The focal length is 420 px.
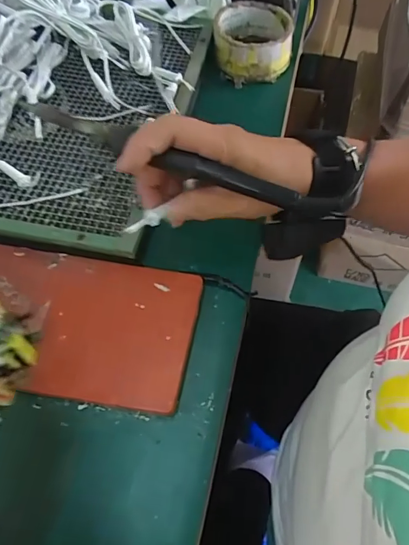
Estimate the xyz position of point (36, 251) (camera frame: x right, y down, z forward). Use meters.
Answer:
(-0.127, -0.017, 0.338)

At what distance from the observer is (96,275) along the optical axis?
0.327 meters

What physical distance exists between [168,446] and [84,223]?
0.173 m

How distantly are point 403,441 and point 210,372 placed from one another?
0.473 feet

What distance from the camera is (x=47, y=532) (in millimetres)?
266

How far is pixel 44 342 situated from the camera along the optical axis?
0.303 m

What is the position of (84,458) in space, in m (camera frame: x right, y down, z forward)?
(-0.075, 0.117, 0.285)

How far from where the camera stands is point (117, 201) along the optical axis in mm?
344

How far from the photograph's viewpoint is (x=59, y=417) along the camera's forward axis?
29.4 cm

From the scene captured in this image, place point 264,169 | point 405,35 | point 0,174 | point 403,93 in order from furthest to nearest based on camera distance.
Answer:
point 405,35 → point 403,93 → point 0,174 → point 264,169

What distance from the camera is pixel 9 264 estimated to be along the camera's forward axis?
0.334 metres

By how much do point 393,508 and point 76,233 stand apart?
0.263 meters

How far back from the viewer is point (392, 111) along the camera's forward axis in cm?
64.6

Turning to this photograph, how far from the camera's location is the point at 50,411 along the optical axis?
0.971 ft

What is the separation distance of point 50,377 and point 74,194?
14.2 cm

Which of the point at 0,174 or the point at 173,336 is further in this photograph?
the point at 0,174

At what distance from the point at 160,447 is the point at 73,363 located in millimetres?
81

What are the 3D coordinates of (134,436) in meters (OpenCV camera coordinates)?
(-0.044, 0.105, 0.285)

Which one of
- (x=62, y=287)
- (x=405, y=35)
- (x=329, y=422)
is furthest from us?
(x=405, y=35)

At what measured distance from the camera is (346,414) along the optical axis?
277mm

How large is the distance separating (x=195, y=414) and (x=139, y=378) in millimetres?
44

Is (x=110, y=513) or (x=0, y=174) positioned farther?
(x=0, y=174)
